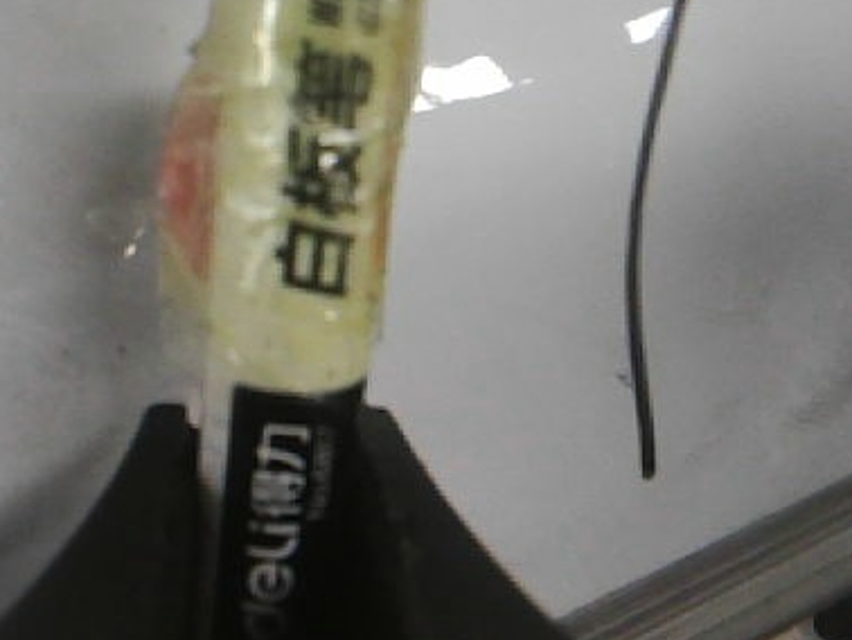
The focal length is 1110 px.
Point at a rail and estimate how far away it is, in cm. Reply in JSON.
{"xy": [812, 546], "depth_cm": 20.4}
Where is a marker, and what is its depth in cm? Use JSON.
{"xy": [303, 174], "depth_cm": 8.6}
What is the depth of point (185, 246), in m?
0.098
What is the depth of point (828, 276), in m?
0.201
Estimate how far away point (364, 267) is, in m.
0.089
